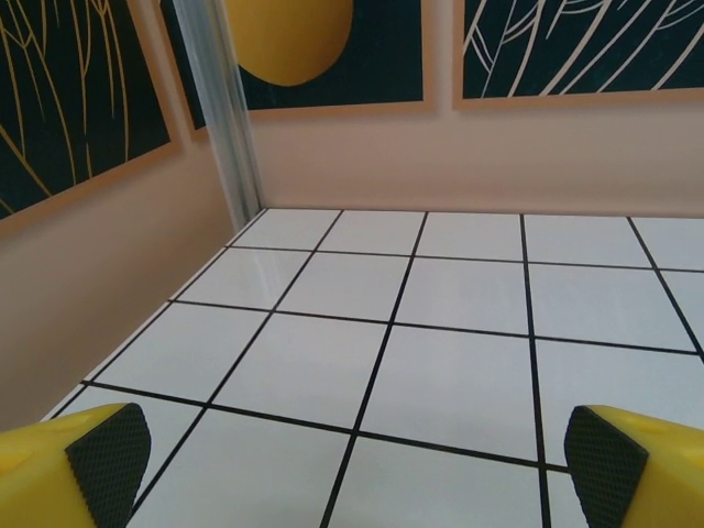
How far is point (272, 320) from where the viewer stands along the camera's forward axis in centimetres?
34.9

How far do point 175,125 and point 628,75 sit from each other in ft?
1.474

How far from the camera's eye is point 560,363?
0.277 metres

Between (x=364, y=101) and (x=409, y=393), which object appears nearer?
(x=409, y=393)

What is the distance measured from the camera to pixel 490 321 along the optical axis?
0.319 m

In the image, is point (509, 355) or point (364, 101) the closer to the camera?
point (509, 355)

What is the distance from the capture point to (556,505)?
0.662 ft

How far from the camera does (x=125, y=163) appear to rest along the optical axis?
39.8 centimetres

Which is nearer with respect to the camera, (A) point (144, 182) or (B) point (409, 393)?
(B) point (409, 393)

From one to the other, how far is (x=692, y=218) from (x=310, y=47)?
0.440m

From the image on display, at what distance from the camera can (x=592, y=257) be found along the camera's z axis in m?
0.375

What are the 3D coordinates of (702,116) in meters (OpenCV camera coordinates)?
(0.329, -0.141, 0.403)

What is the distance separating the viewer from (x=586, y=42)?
401mm

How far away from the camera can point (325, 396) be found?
0.276 metres

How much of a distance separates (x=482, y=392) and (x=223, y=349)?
0.612 ft

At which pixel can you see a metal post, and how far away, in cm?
(226, 110), 50.6 cm

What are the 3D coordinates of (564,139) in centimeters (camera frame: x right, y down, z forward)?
(22.2, -13.1, 44.6)

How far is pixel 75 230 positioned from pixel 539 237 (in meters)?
0.408
